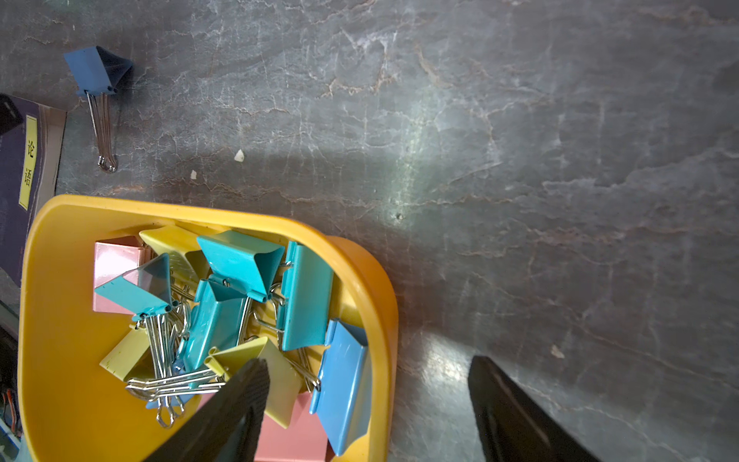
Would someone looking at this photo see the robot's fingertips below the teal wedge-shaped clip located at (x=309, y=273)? Yes.
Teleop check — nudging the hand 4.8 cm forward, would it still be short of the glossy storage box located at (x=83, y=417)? No
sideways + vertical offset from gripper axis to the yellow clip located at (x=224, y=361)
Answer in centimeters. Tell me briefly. Move 7.3 cm left and 2.9 cm down.
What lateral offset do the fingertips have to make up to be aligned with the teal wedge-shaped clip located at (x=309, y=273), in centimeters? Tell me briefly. Best guess: 3.0 cm left.
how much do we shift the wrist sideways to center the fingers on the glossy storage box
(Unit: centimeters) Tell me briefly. For the glossy storage box: 18.6 cm left.
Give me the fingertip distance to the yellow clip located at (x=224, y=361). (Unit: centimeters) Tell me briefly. Roughly 8.4 cm.
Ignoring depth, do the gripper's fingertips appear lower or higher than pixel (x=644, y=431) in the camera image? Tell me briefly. In the camera image, the gripper's fingertips appear higher than pixel (x=644, y=431).
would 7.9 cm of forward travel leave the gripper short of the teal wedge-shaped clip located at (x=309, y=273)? No
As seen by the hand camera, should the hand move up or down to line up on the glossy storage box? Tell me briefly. Down, in the image.
